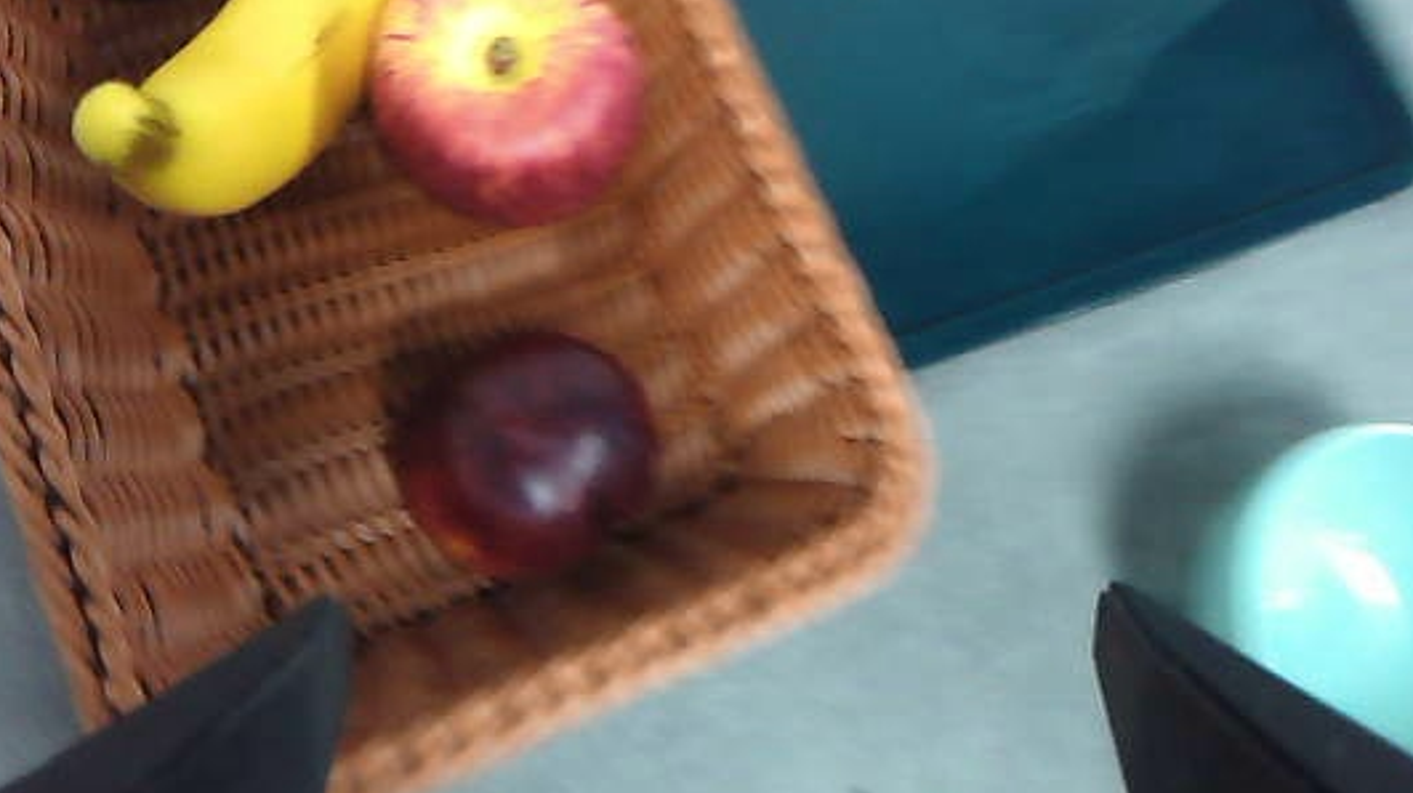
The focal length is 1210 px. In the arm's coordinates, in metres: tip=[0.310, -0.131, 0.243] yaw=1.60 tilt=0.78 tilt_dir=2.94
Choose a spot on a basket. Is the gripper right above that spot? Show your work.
Basket: pixel (773, 320)
Spot straight below the gripper: (556, 759)
Offset right in the picture ≈ 0.048 m
Offset up in the picture ≈ 0.108 m
Picture right, in the arm's axes = (cos(yaw), sin(yaw)) = (cos(1.60), sin(1.60)) = (-0.029, 1.000)
Picture up, in the arm's axes = (-sin(yaw), cos(yaw)) = (-1.000, -0.029)
Move = offset right * picture right + offset up * picture up = 0.048 * (-0.029, 1.000) + 0.108 * (-1.000, -0.029) = (-0.109, 0.045) m
Target = tip + move = (0.310, -0.131) + (-0.109, 0.045) = (0.201, -0.086) m
Distance to move = sqrt((-0.109)^2 + 0.045^2) = 0.118 m
Lined up (within 0.02 m)? 0.118 >= 0.02, so no
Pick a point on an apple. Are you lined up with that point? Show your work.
Apple: pixel (506, 83)
Spot straight below the gripper: (556, 759)
Offset right in the picture ≈ -0.026 m
Offset up in the picture ≈ 0.151 m
Picture right, in the arm's axes = (cos(yaw), sin(yaw)) = (cos(1.60), sin(1.60)) = (-0.029, 1.000)
Picture up, in the arm's axes = (-sin(yaw), cos(yaw)) = (-1.000, -0.029)
Move = offset right * picture right + offset up * picture up = -0.026 * (-0.029, 1.000) + 0.151 * (-1.000, -0.029) = (-0.150, -0.030) m
Target = tip + move = (0.310, -0.131) + (-0.150, -0.030) = (0.160, -0.161) m
Distance to move = sqrt((-0.150)^2 + (-0.030)^2) = 0.153 m
Lined up (within 0.02 m)? 0.153 >= 0.02, so no
